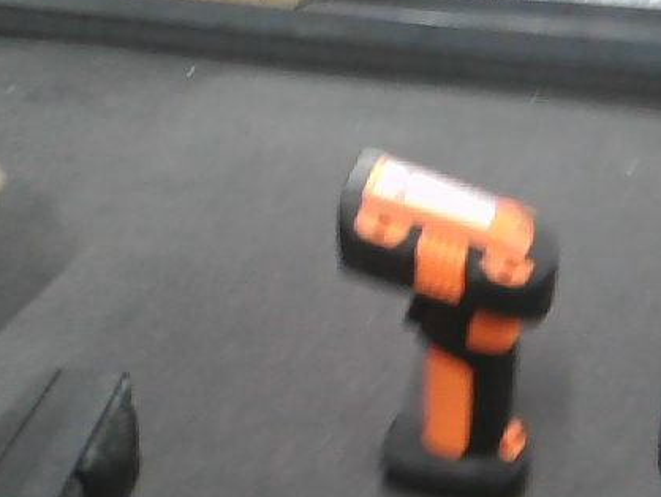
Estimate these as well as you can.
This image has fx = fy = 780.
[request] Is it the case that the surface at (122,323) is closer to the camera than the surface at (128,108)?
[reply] yes
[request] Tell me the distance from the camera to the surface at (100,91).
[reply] 96 cm
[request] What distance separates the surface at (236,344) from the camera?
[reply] 55 cm
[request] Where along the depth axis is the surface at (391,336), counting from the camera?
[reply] 54 cm
